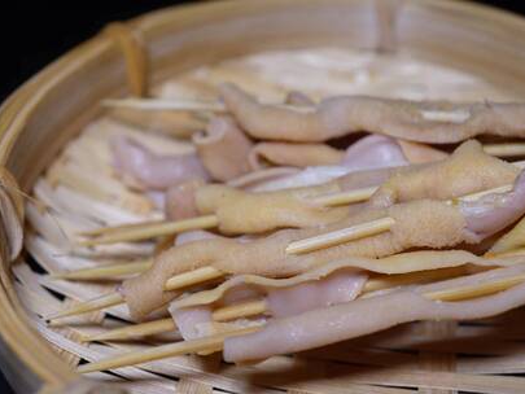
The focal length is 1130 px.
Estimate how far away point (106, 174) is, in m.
0.385
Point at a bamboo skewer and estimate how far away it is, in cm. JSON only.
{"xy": [221, 340], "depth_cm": 27.5}
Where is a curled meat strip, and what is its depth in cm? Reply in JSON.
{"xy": [398, 239], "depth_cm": 28.1}
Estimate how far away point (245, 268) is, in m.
0.287
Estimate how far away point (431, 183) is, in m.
0.291
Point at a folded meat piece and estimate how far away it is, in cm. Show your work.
Position in the image: (278, 301)
Edges: (176, 324), (363, 283)
Apparent size = sqrt((363 - 176)**2 + (324 - 283)**2) = 191 px
True size ~ 4.9 cm
Depth = focal length * true size / apparent size = 1130 * 4.9 / 191 = 29.0 cm
